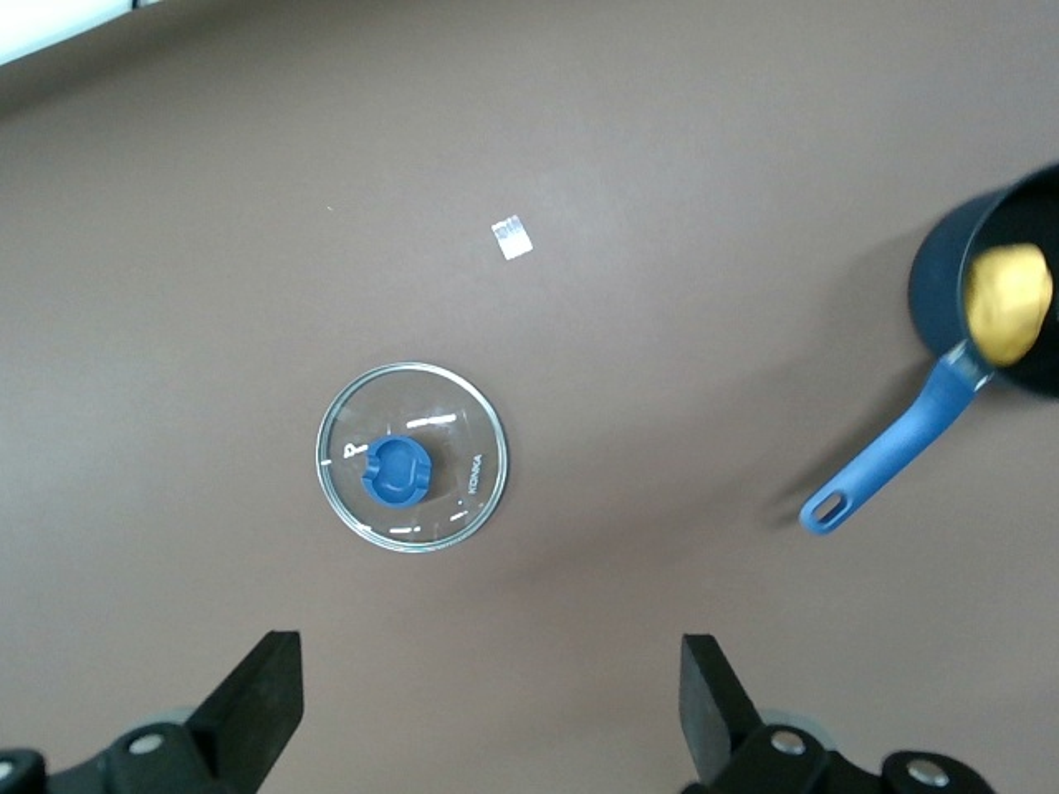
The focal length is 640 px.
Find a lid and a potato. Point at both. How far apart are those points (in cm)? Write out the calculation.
Lid: at (411, 457), depth ≈ 51.6 cm
Potato: at (1008, 301), depth ≈ 49.0 cm
Offset across the image ≈ 48.0 cm
Depth offset = 51.6 - 49.0 = 2.6 cm
Straight-line distance = √(offset across the image² + depth offset²) = √(48.0² + 2.6²) = 48.1 cm
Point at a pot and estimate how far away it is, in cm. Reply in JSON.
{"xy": [943, 273], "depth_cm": 47.2}
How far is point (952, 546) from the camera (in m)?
0.555
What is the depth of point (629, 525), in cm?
57.1
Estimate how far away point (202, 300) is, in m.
0.569
